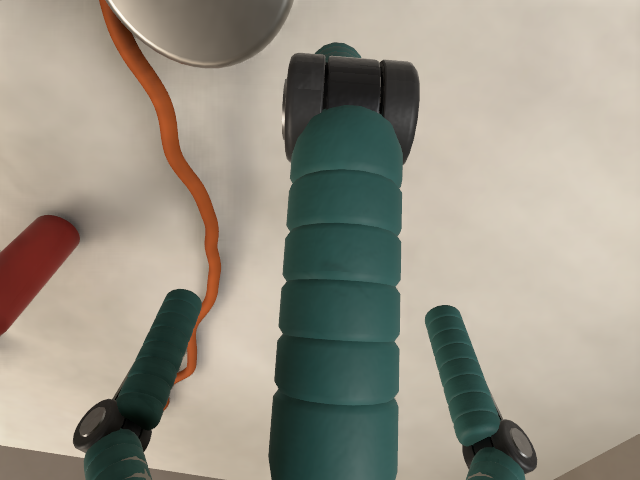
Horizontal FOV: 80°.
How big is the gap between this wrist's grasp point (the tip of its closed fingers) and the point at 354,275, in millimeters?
92

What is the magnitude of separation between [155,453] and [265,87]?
1.494 ft

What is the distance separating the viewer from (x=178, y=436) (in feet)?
1.393

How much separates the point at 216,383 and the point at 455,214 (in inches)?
10.44

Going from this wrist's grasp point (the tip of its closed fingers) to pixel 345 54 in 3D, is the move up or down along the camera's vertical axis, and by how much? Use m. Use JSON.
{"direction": "up", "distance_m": 0.041}

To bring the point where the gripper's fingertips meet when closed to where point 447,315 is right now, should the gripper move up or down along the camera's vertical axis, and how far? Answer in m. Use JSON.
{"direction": "down", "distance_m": 0.025}

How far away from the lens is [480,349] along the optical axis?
0.317 meters

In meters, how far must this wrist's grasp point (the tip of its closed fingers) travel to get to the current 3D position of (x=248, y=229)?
0.123

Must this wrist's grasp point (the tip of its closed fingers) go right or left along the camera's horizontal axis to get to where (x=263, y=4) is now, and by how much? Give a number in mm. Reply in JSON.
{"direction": "left", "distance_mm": 19}

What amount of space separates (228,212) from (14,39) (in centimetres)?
13.0

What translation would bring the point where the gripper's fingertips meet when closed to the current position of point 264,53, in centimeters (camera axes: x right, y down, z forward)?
(-2.6, -9.1, 4.9)

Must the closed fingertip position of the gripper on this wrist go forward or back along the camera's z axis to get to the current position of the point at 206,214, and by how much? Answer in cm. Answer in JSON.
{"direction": "forward", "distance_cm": 8.4}

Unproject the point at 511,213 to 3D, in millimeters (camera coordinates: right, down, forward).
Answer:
(117, -16, 233)

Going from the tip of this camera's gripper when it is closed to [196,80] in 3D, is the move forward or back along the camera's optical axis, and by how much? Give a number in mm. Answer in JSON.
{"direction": "forward", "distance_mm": 57}

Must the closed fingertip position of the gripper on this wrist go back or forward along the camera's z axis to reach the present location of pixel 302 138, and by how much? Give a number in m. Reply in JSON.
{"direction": "back", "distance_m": 0.087}

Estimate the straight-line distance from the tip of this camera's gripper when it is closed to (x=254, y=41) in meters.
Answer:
0.077

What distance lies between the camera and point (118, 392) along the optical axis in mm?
114

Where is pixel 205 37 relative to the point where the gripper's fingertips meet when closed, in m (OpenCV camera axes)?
(-0.041, -0.075, 0.004)

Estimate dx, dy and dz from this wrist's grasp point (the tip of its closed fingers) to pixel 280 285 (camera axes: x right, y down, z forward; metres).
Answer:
(-0.029, 0.030, 0.144)

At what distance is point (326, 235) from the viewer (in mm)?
40
